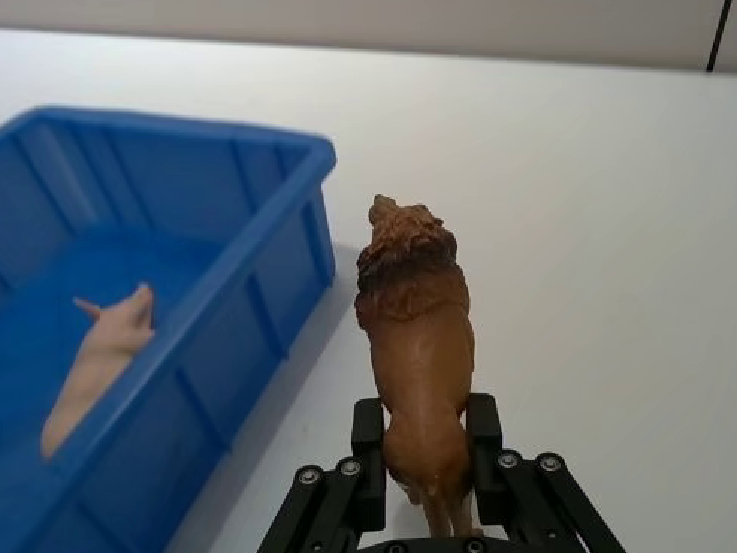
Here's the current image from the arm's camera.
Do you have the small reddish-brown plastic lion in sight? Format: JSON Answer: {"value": true}
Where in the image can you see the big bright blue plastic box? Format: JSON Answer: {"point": [171, 129]}
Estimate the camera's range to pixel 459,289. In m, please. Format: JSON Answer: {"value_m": 0.169}
